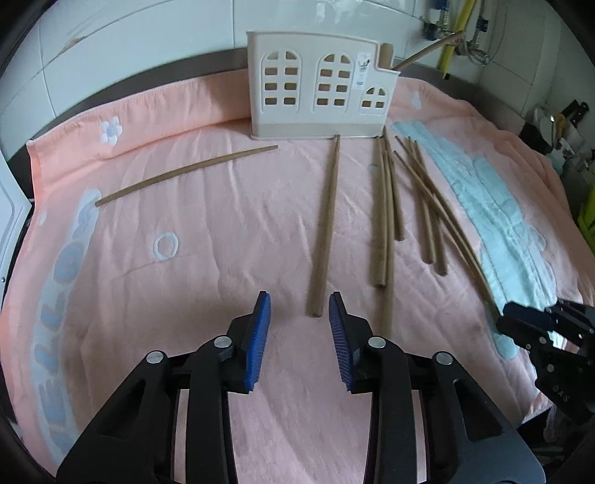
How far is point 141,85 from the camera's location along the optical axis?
0.210m

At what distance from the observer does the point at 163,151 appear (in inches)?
9.93

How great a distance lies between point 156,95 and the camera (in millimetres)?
225

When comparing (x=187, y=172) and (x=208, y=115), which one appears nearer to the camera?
(x=187, y=172)

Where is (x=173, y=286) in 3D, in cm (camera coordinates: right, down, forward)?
(-9.3, 3.3, 14.9)

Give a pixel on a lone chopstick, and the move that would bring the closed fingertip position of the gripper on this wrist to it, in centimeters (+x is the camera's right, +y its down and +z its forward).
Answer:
(185, 170), offset (-12.8, -11.4, 9.6)

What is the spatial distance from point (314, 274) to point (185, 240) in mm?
108

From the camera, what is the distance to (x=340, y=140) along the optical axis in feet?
0.909

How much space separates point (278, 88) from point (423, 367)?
0.906 feet

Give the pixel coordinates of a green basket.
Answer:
[587, 212]

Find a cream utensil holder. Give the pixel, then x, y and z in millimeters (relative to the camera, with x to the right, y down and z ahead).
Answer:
[319, 86], at (23, -179, 221)

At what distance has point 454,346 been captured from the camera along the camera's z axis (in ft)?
0.430

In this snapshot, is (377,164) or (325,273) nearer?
(325,273)

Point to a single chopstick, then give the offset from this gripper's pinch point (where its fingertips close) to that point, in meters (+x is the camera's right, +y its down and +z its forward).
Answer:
(325, 227), offset (0.022, -0.046, 0.058)

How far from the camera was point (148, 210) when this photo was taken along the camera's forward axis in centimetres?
19.1

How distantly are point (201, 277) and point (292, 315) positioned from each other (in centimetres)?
7.1

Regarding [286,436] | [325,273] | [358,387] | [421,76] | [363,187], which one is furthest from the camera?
[421,76]

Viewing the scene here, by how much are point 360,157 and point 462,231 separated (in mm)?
146

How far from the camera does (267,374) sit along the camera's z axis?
0.120 meters

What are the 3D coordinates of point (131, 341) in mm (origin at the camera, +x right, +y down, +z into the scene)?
(-120, 72, 119)

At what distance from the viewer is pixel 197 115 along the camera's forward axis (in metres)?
0.263

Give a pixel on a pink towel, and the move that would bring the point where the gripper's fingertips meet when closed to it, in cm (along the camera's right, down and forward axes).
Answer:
[185,242], offset (-9.3, -3.3, 4.2)
